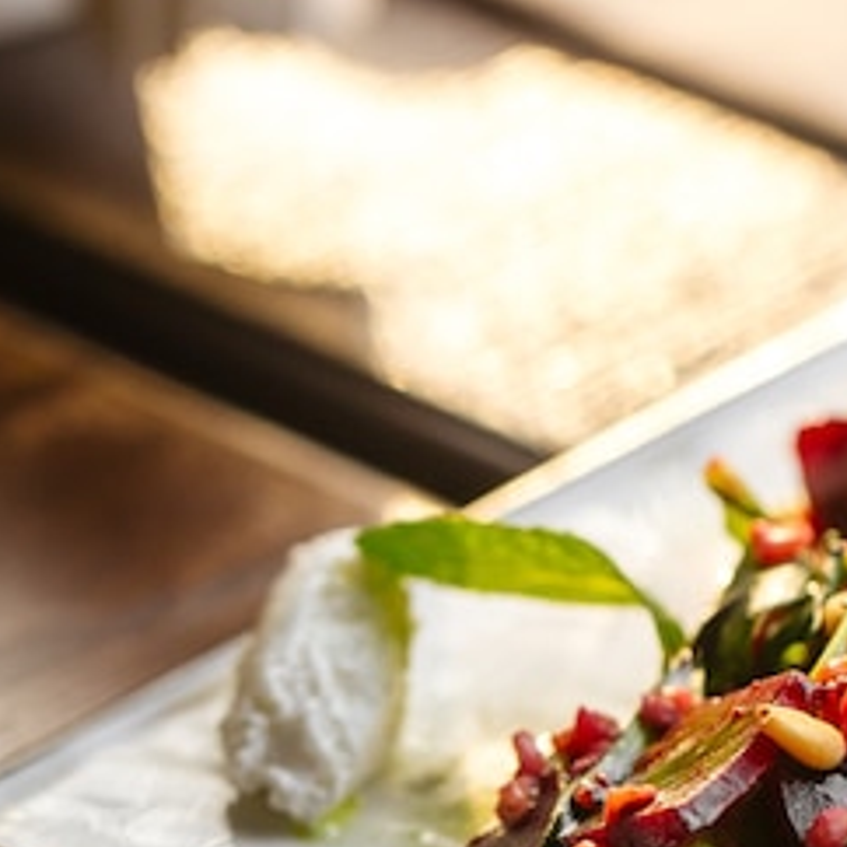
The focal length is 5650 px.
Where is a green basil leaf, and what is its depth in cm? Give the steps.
Location: (512, 565)
Endpoints: (365, 530), (680, 628)
Size in the image = sqrt((680 - 365)^2 + (628 - 530)^2) = 330 px
True size ≈ 3.9 cm
Depth = focal length * true size / size in the image = 5650 * 3.9 / 330 = 66.8 cm
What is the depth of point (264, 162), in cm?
87.2
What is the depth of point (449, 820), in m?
0.655
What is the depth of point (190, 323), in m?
0.823
